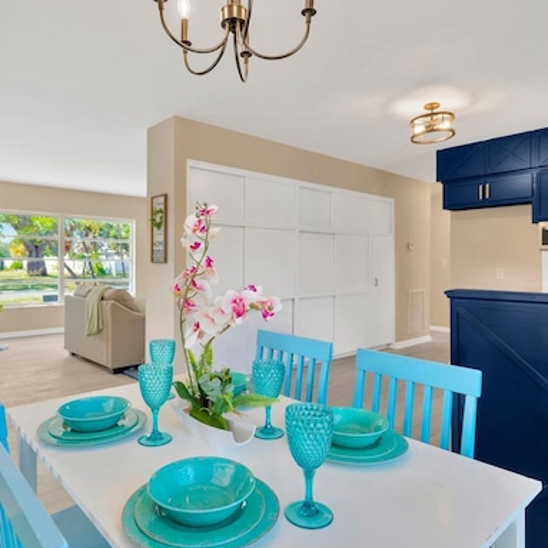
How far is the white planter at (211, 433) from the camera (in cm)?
111.4
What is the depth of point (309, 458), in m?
0.80
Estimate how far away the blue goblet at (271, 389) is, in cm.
135.4
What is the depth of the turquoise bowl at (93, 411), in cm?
133.1
